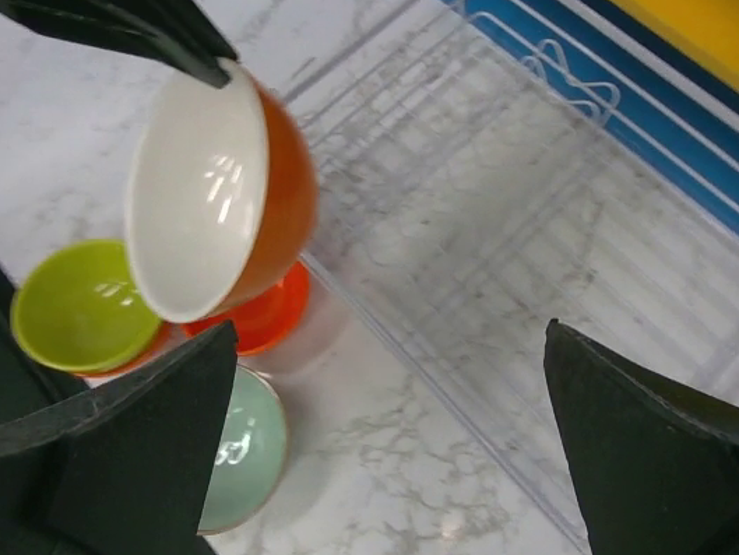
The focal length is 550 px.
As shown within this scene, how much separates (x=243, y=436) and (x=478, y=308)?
222 millimetres

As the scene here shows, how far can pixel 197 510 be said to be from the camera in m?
0.124

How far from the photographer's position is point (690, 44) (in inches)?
14.72

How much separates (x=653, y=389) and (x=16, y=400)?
54.0 cm

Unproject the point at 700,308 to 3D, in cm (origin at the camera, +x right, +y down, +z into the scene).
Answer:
(28.7, 2.7, 45.8)

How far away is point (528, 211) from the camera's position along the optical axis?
49.8cm

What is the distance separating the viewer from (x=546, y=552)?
41.7cm

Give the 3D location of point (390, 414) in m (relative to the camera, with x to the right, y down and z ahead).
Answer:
(0.018, 0.114, 0.458)

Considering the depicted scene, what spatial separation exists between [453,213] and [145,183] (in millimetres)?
298

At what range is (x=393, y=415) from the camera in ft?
1.502

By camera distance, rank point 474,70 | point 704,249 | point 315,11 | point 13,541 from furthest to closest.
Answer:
1. point 315,11
2. point 474,70
3. point 704,249
4. point 13,541

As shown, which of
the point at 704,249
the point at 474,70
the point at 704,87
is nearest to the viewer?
the point at 704,87

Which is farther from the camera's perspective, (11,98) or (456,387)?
(11,98)

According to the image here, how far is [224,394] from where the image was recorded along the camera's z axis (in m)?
0.144

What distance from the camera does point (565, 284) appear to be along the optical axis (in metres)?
0.475

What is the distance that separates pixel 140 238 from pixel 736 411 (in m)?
0.253

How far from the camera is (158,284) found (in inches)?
10.14

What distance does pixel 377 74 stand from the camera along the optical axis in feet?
1.821

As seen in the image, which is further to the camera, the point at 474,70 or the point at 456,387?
the point at 474,70

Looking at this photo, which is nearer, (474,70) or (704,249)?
(704,249)

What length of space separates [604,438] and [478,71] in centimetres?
50.4

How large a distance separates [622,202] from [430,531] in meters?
0.333

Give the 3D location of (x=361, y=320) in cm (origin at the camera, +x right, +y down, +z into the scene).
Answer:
(-0.7, 3.8, 48.4)
